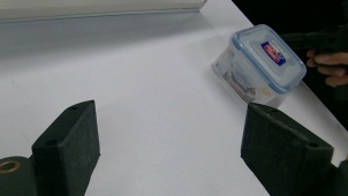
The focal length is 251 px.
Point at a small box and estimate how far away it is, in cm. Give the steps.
Pixel: (258, 62)
Endpoints: (231, 39), (288, 93)
Apparent size = √((288 - 231)² + (93 - 39)²) = 79 px
True size ≈ 8.8 cm
Depth = focal length × true size / apparent size = 251 × 8.8 / 79 = 28.0 cm
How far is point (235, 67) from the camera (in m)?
0.302
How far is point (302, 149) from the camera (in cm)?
7.6
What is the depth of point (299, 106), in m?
0.400
